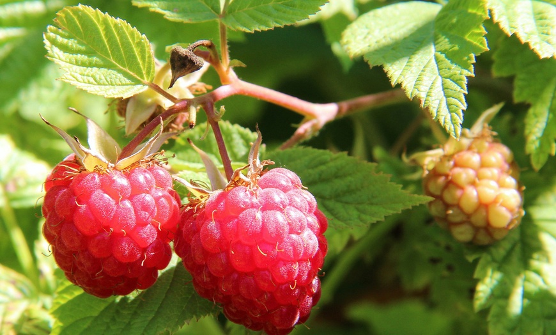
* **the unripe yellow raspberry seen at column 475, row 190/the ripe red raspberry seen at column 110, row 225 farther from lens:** the unripe yellow raspberry
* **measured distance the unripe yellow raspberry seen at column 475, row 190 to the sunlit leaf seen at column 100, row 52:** 61 millimetres
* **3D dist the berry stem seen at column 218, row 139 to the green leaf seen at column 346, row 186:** 23 millimetres
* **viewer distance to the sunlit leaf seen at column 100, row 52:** 121 millimetres
